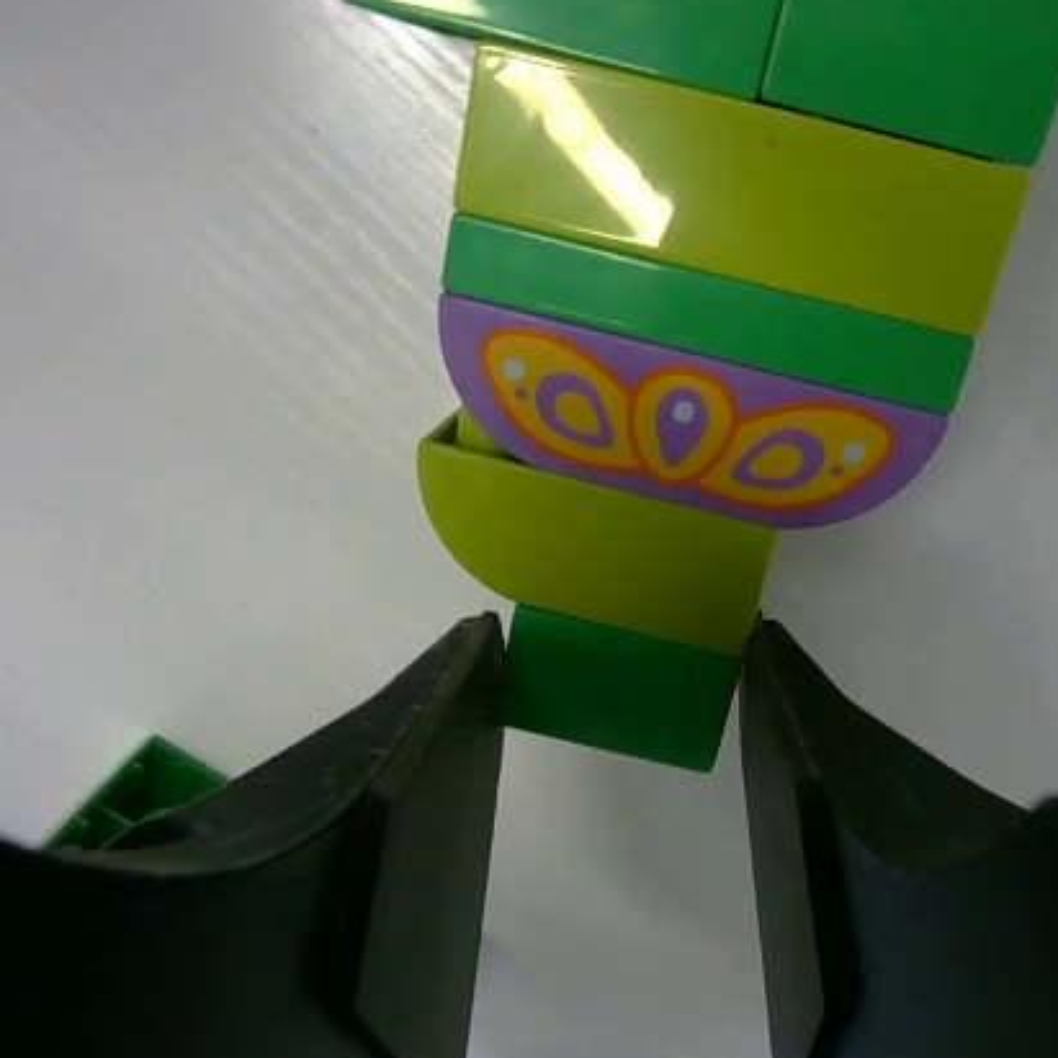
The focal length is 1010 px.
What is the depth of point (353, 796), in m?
0.082
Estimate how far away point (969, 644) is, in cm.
16.4
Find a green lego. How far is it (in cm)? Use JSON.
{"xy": [912, 37], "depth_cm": 10.5}
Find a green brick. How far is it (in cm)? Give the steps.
Position in the image: (781, 333)
Opposite edges: (449, 252), (964, 377)
Span in pixels = √((964 - 449)² + (377 - 252)²) = 530 px
Physical span ≈ 6.2 cm
Distance = focal length · physical span / span in pixels = 1010 · 6.2 / 530 = 11.8 cm
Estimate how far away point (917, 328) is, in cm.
11.5
